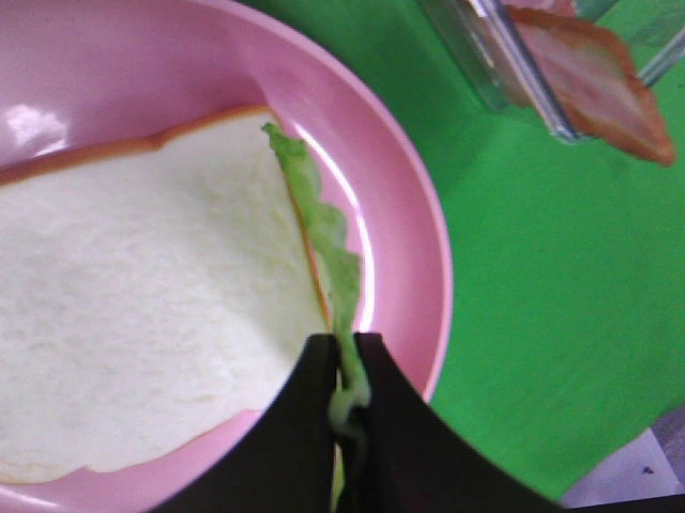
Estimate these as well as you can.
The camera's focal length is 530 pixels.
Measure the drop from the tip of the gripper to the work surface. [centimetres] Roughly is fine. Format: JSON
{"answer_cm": 9}

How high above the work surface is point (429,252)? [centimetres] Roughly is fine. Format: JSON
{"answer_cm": 3}

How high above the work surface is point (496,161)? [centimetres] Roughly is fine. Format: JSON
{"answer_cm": 0}

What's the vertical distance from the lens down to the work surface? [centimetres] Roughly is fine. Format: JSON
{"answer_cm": 19}

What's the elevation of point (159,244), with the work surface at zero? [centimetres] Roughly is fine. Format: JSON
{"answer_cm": 3}

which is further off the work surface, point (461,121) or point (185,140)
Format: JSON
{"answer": "point (185,140)"}

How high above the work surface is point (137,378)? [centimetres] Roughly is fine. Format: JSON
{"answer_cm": 3}

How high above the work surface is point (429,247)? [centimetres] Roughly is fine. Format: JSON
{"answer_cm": 3}

